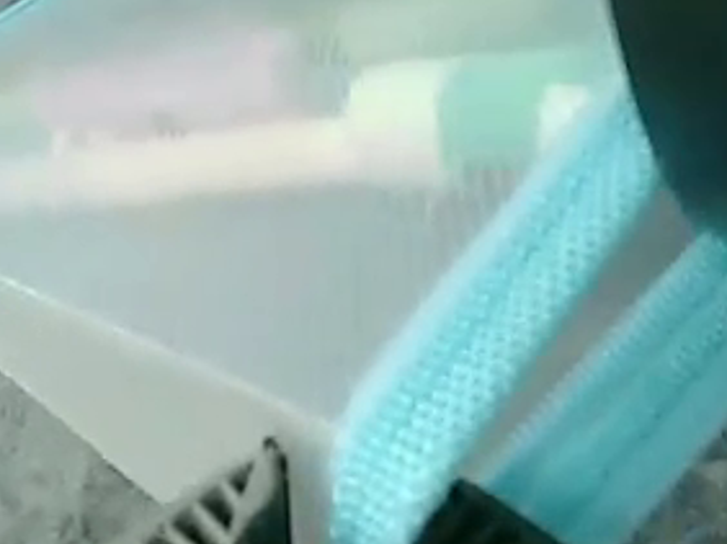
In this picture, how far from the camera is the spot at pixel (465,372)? 116 mm
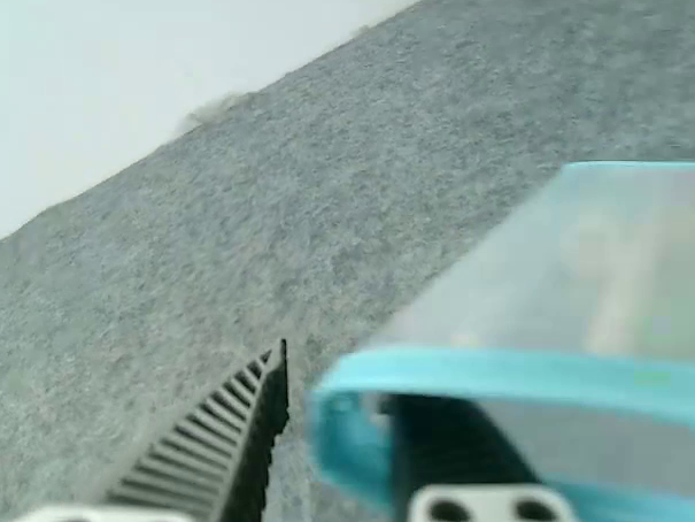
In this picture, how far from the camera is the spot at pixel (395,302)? 234 mm
